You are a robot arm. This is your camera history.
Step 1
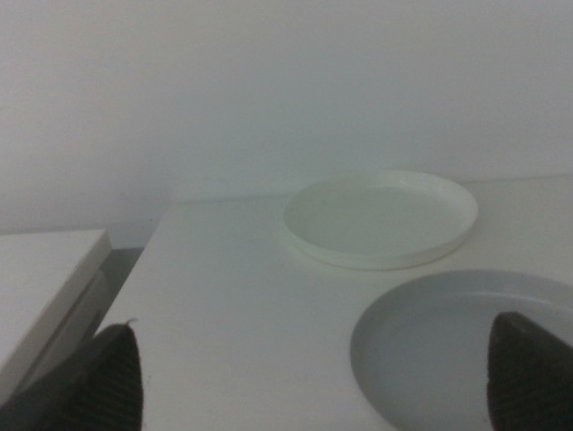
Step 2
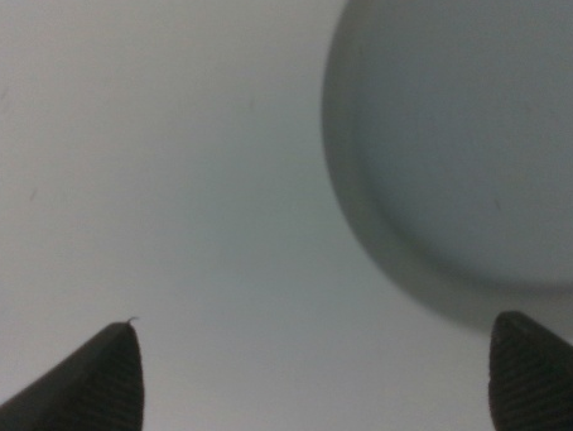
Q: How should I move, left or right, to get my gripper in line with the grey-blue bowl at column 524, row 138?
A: right
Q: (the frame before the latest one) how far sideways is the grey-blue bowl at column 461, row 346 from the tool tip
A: right: 11.1 centimeters
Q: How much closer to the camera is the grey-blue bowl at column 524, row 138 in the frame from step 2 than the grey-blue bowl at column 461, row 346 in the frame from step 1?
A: 15.5 centimeters
